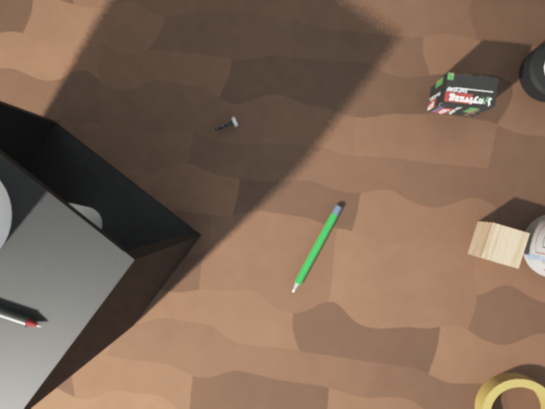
Q1. How far from the camera would you say the cube located at column 499, row 243 is? Roughly is fine.
A1. 25 inches.

Q2. For this image, determine the depth of pixel column 58, row 181. Roughly is fine.
A2. 27 inches.

Q3. The box located at column 463, row 94 — depth? Roughly is fine.
A3. 24 inches.

Q4. What's the z-distance of pixel column 489, row 38 from the camera? Roughly is fine.
A4. 26 inches.

Q5. What distance separates pixel column 473, row 174 from the camera? Roughly is fine.
A5. 26 inches.

Q6. Tell me the distance from the viewpoint to pixel column 2, row 228. Roughly is fine.
A6. 14 inches.

Q7. How far into the scene is pixel column 32, row 144, counting from the camera? Roughly is fine.
A7. 26 inches.

